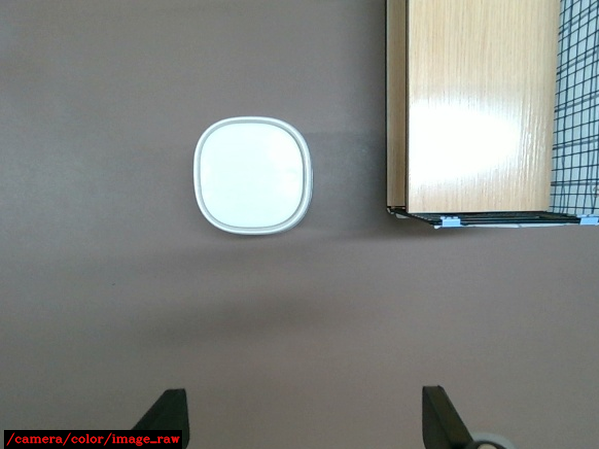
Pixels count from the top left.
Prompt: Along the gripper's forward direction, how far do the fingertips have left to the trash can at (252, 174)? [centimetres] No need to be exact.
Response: 30 cm ahead.

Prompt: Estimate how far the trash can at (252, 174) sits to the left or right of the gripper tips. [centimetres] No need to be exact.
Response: 8 cm to the left, approximately.

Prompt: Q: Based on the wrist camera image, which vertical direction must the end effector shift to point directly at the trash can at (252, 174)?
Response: Shift up, then it points at the trash can at (252, 174).

